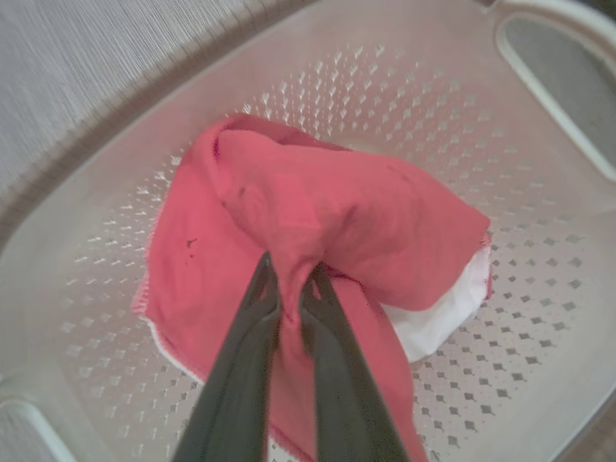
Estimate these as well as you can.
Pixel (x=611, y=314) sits 15.3 centimetres from the camera.
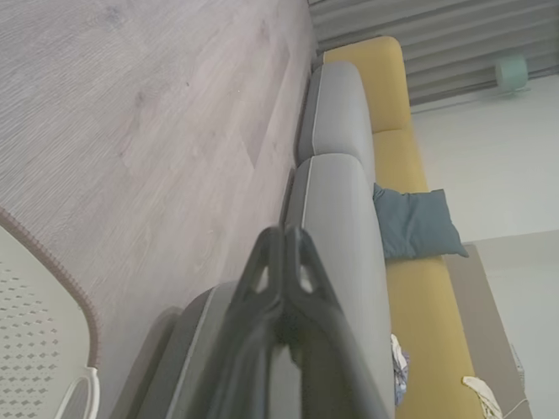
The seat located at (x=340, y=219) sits 155.2 centimetres from the camera.
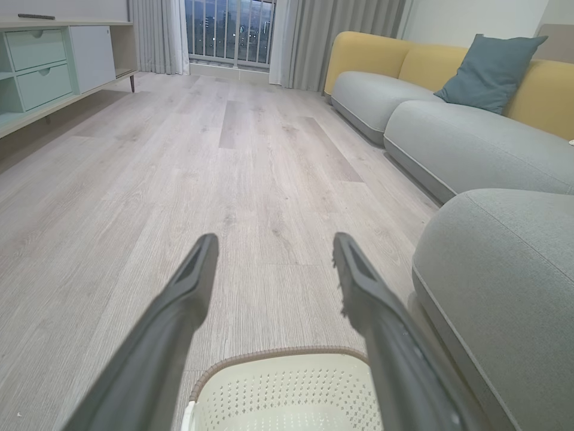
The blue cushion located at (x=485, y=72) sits 162.0 centimetres from the camera.
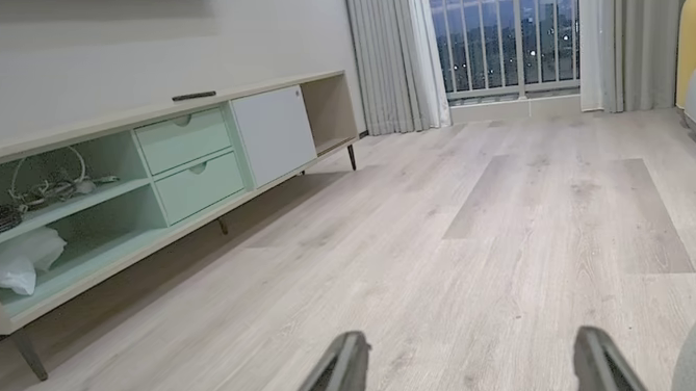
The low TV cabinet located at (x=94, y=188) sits 154.9 centimetres from the camera.
